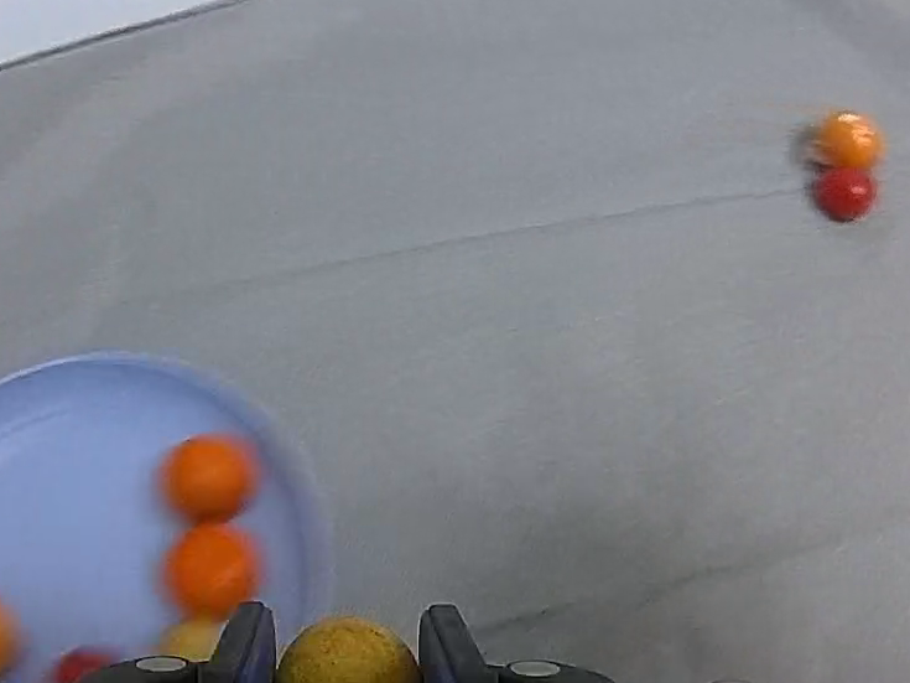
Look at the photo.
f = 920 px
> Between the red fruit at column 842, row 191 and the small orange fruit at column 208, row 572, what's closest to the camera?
small orange fruit
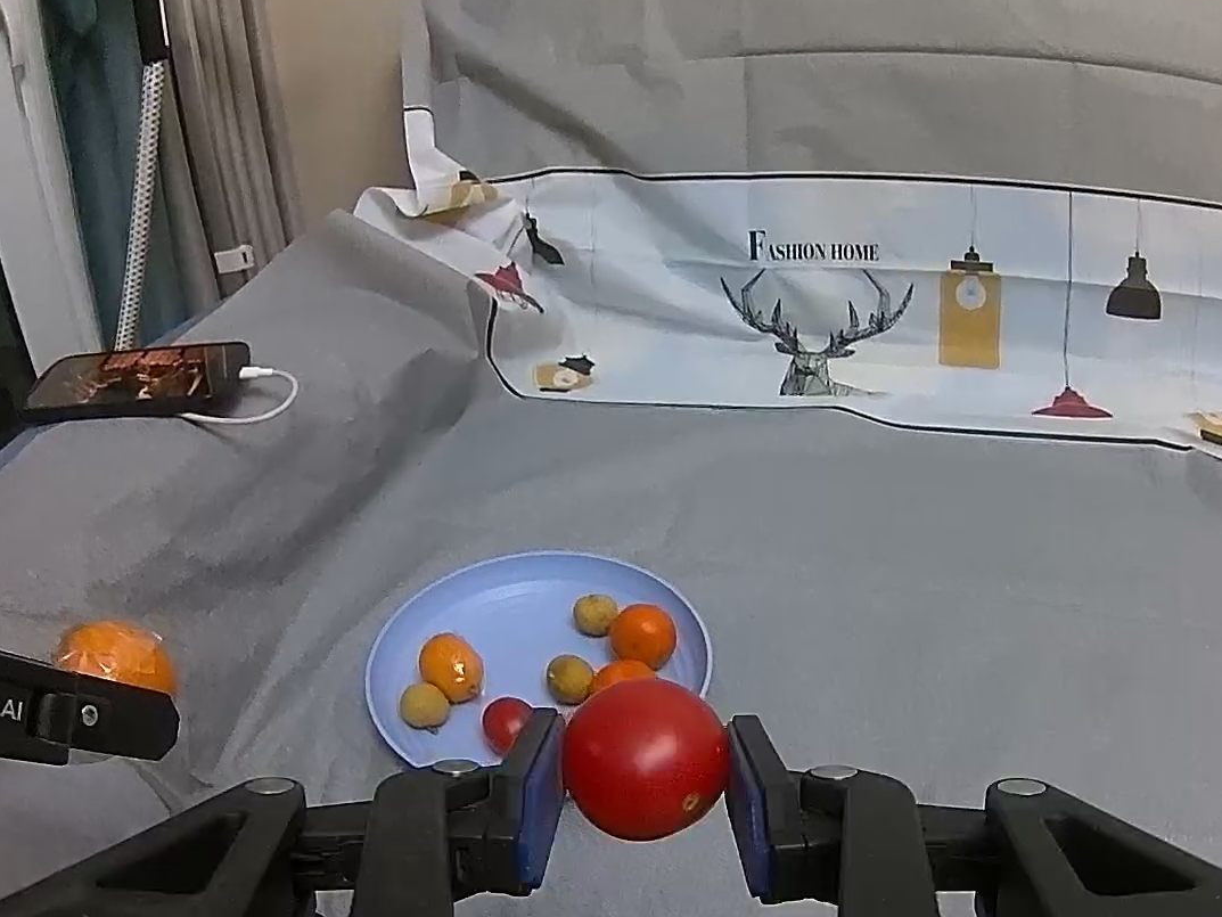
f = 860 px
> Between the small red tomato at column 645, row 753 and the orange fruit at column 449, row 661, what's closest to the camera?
small red tomato
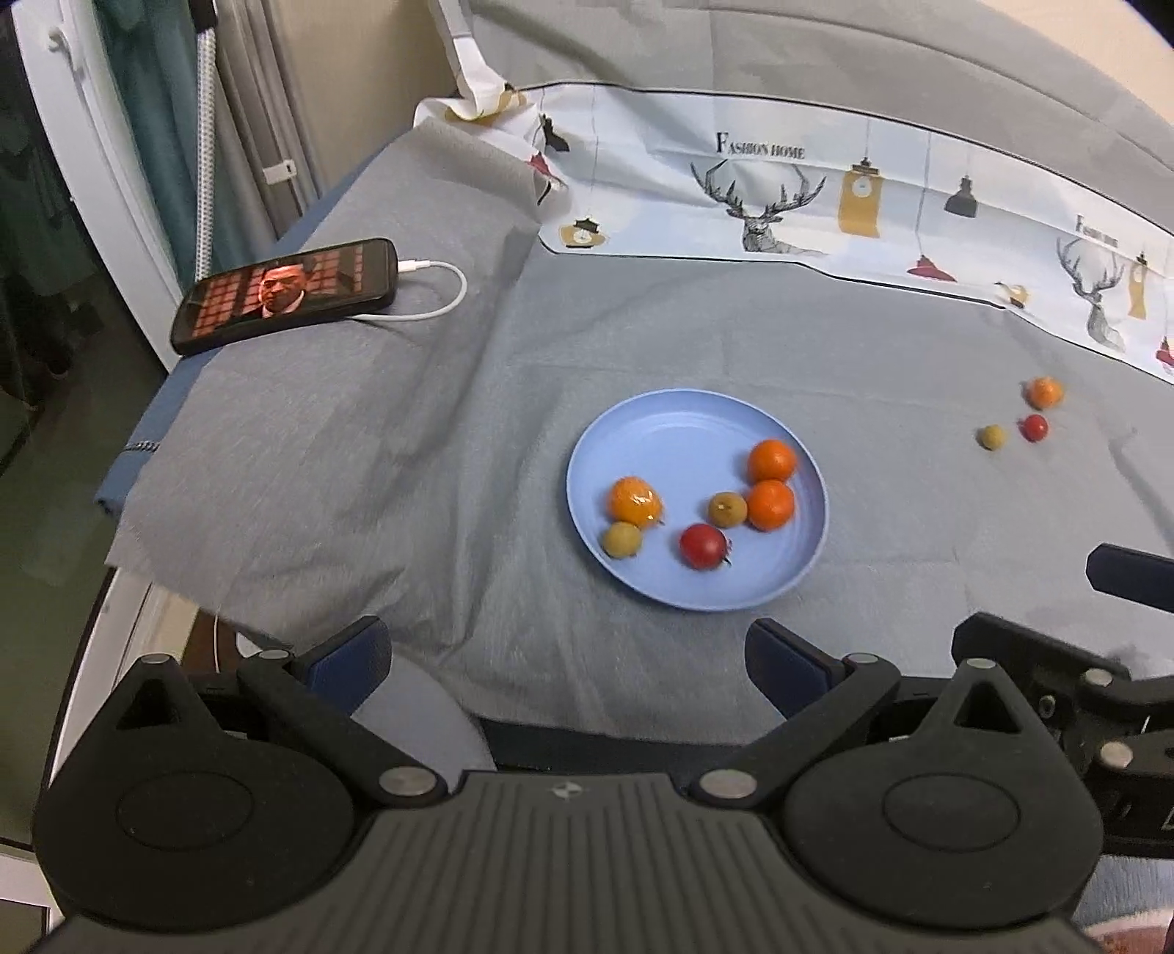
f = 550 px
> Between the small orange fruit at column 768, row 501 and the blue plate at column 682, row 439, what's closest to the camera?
small orange fruit
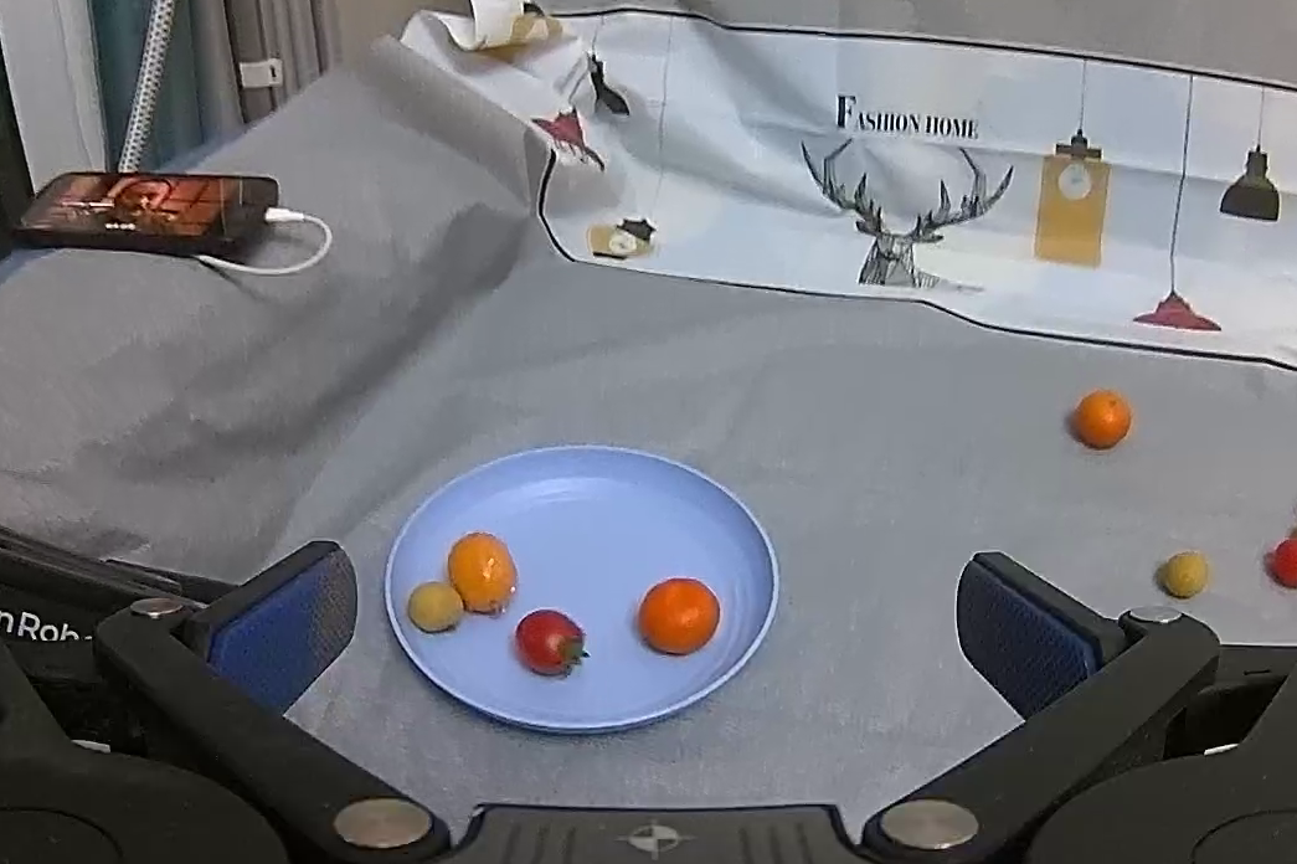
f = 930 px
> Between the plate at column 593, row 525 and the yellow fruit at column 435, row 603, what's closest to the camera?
yellow fruit
